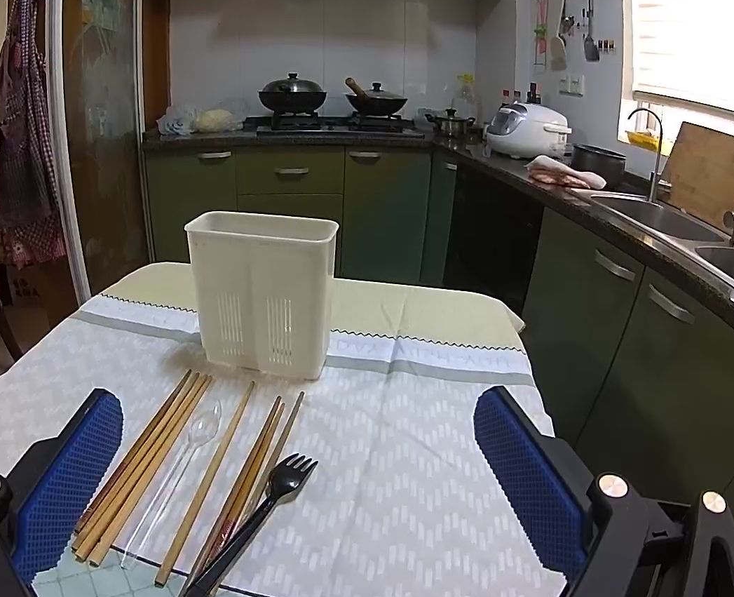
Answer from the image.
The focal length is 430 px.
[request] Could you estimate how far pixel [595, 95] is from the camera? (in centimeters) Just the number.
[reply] 144.5
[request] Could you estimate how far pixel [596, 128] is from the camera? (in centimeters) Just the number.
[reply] 148.0
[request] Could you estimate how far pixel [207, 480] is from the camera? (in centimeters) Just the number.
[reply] 31.3
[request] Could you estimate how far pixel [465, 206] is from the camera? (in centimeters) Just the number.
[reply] 156.1
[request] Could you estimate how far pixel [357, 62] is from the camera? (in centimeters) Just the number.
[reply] 208.3
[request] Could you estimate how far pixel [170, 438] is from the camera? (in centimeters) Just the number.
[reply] 34.5
